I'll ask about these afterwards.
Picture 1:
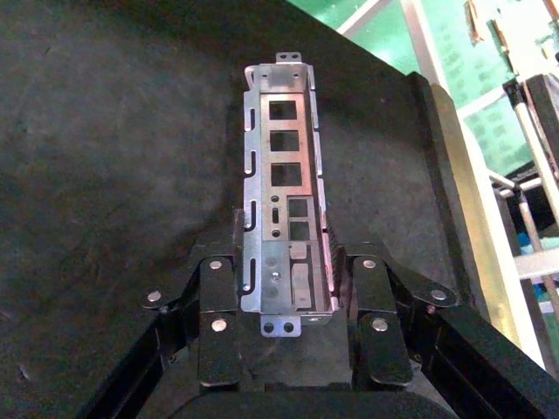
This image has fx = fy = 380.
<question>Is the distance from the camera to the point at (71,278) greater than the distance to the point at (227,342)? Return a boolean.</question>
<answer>True</answer>
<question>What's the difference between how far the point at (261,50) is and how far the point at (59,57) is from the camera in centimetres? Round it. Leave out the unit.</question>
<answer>8</answer>
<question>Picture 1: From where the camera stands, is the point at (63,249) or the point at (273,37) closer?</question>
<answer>point at (63,249)</answer>
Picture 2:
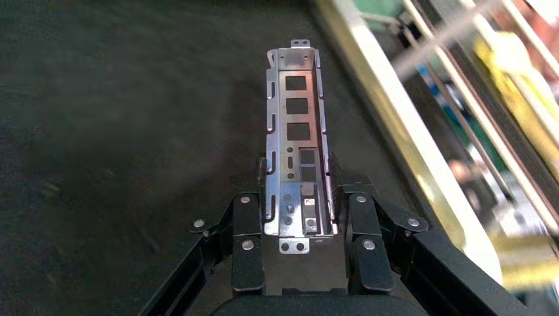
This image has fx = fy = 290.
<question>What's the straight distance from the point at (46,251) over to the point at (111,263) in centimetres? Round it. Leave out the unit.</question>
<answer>3</answer>
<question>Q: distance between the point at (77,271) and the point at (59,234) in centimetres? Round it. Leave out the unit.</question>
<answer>2</answer>
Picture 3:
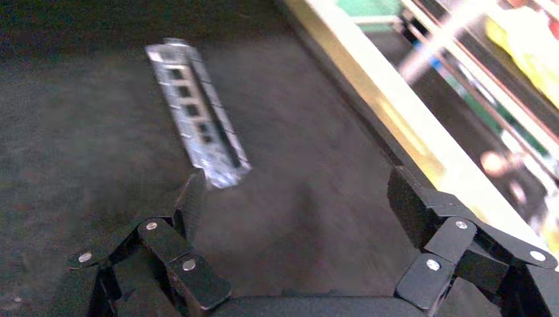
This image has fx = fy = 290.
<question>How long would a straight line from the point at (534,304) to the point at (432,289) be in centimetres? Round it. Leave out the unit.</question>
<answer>3</answer>
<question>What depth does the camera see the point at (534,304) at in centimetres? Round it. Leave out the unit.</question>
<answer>8</answer>
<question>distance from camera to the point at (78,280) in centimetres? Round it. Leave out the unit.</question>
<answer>8</answer>
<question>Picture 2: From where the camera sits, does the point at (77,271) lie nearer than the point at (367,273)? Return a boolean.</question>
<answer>False</answer>
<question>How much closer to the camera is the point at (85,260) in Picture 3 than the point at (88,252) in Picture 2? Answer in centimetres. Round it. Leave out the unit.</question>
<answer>7</answer>
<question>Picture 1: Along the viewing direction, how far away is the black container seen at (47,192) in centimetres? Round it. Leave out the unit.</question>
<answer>14</answer>
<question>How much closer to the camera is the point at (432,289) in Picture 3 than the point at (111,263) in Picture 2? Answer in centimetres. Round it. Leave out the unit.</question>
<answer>9</answer>
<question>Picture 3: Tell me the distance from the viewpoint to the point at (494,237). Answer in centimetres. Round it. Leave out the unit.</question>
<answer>10</answer>
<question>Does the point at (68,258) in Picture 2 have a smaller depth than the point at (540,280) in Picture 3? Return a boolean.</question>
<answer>False</answer>
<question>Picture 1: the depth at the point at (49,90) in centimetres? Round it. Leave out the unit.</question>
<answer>15</answer>
